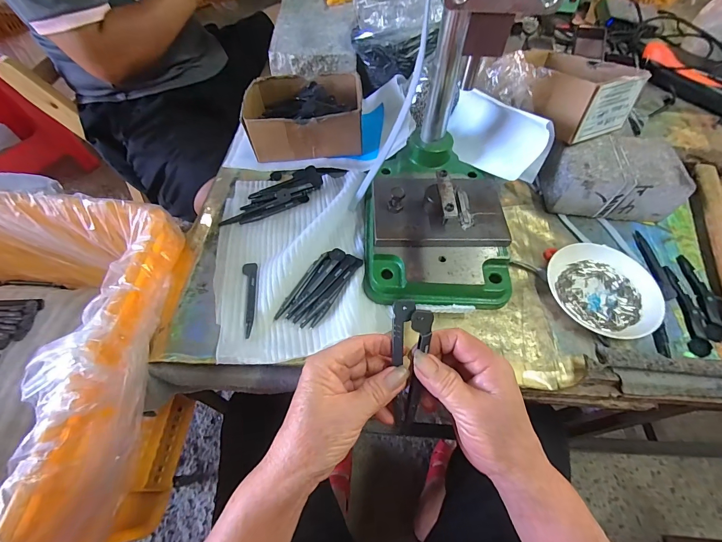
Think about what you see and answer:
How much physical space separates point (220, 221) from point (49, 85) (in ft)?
1.760

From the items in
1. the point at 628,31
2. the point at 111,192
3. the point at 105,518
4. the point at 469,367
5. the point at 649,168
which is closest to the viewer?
the point at 469,367

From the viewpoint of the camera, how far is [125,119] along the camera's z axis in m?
0.683

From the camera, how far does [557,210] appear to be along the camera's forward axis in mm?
450

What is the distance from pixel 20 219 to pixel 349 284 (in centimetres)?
39.3

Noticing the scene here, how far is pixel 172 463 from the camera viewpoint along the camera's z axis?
0.481 meters

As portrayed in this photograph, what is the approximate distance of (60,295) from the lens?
1.744 ft

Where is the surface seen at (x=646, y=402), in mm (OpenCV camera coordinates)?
(296, 136, 352)

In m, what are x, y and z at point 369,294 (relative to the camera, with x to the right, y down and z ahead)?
(0.009, 0.027, 0.382)

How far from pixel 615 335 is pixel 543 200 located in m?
0.204

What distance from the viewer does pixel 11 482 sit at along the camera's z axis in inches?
9.83

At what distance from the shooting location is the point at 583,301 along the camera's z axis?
15.08 inches

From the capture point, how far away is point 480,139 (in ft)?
1.563

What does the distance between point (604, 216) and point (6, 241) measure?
2.549 feet

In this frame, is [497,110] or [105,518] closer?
[105,518]

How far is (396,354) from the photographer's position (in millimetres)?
258

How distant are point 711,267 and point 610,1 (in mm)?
677

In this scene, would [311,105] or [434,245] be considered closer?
[434,245]

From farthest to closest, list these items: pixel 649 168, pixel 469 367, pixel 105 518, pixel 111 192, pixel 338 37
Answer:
pixel 111 192 > pixel 338 37 > pixel 649 168 > pixel 105 518 > pixel 469 367

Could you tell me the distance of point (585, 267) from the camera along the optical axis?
0.410 m

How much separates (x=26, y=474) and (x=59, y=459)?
0.067 feet

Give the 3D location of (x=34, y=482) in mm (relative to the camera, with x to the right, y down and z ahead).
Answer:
(-247, 160, 257)

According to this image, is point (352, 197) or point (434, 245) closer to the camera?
point (434, 245)
